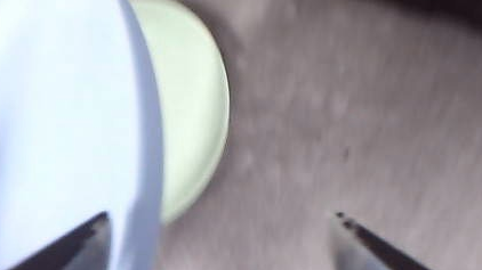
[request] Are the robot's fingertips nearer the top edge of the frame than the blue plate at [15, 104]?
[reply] No.
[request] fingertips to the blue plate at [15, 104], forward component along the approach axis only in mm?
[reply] 125 mm or so.
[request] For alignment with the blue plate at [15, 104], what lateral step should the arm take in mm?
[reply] Should be 105 mm left.
